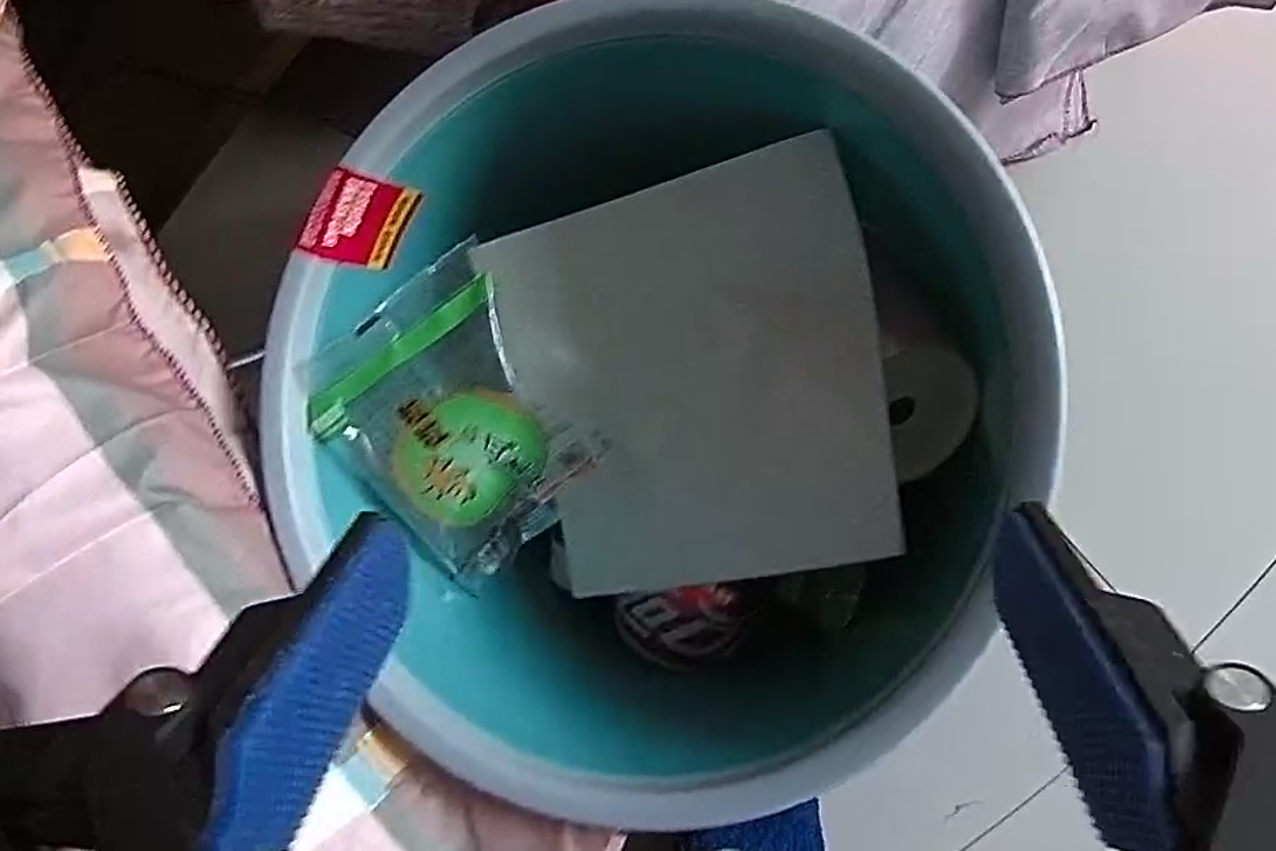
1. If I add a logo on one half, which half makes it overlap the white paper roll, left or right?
Right
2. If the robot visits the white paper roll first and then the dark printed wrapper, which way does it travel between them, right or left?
Left
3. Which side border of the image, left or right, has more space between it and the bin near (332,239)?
Right
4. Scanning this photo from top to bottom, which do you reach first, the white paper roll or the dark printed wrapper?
The white paper roll
